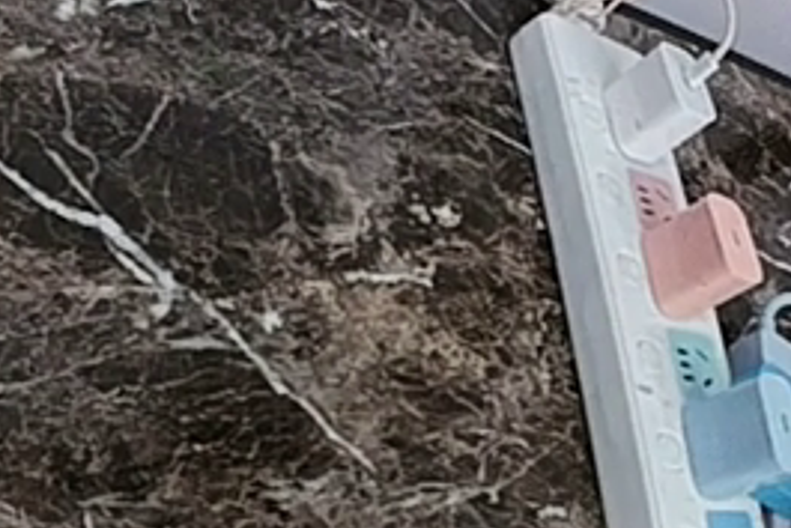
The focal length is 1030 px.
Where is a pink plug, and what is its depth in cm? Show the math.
Pixel: (699, 255)
Endpoints: (653, 282), (752, 233)
Size in the image = √((752 − 653)² + (282 − 233)²) = 110 px
Actual size ≈ 4.9 cm
Distance = focal length × actual size / size in the image = 1030 × 4.9 / 110 = 45.9 cm
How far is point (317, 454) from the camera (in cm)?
34.7
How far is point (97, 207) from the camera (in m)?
0.324
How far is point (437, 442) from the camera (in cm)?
38.1
